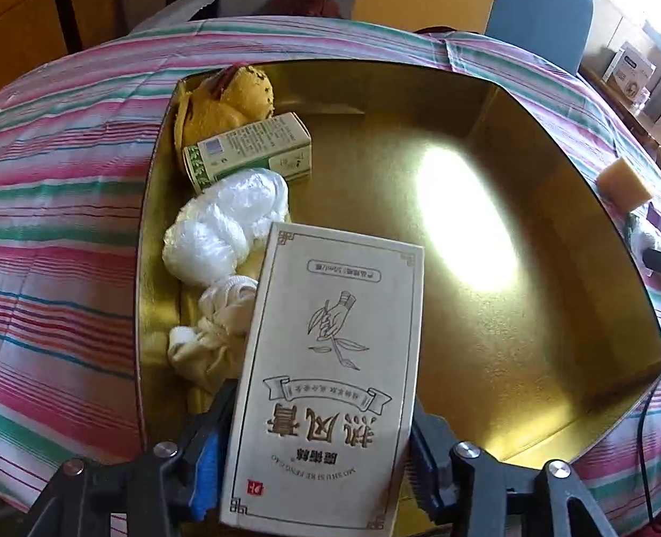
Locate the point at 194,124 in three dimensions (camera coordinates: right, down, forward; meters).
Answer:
(-0.082, -0.091, 0.177)

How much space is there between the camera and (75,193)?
0.191m

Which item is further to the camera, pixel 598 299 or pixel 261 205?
pixel 598 299

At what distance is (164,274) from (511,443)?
19.6cm

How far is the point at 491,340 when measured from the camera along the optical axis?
16.9 cm

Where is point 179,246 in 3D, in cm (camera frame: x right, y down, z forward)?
(-6.5, -1.0, 13.2)

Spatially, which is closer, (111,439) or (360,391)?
(360,391)

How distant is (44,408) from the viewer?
114 millimetres

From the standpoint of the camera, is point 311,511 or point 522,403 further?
point 522,403

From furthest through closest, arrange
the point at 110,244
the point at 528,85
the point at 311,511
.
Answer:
the point at 528,85 > the point at 110,244 > the point at 311,511

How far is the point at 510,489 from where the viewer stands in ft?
0.196

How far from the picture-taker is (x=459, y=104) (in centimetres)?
26.3

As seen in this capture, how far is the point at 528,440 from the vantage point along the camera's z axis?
14.1 centimetres

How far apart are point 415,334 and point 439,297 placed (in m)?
0.089

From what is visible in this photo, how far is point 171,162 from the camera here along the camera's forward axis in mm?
167

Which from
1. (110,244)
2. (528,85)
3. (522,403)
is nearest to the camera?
(522,403)

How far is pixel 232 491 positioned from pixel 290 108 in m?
0.256

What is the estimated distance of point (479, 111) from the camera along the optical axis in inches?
10.49

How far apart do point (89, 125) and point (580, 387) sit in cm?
45.9

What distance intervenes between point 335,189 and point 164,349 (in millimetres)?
142

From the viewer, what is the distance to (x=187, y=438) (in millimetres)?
73

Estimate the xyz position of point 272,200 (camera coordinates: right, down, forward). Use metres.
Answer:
(-0.027, -0.033, 0.153)

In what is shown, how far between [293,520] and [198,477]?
0.097ft
